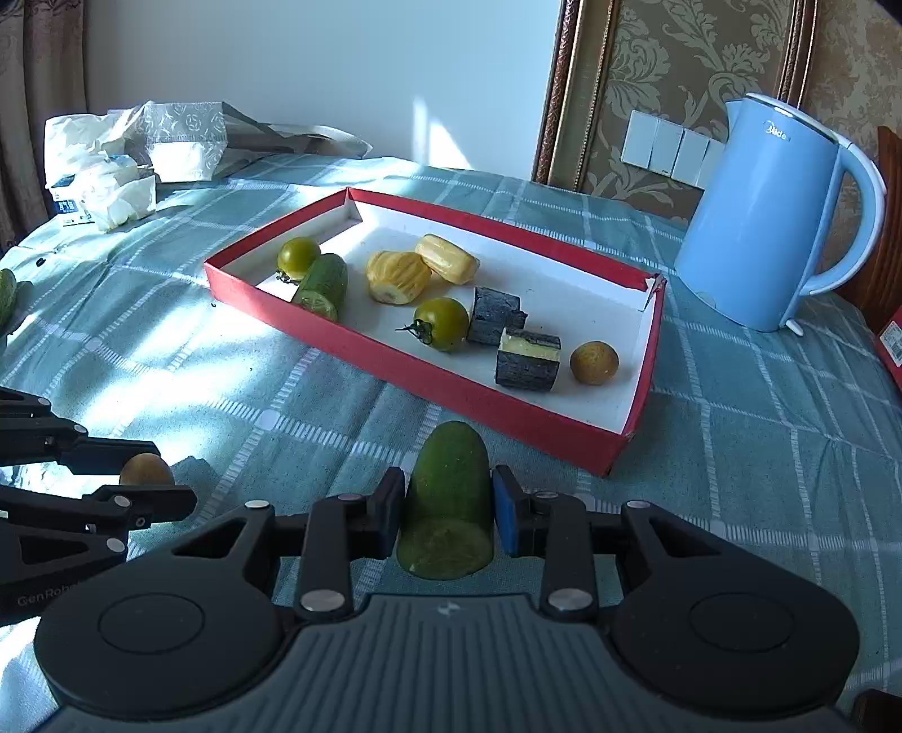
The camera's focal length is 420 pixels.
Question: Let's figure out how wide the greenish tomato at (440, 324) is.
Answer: roughly 1.4 in

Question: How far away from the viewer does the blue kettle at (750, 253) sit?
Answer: roughly 12.8 in

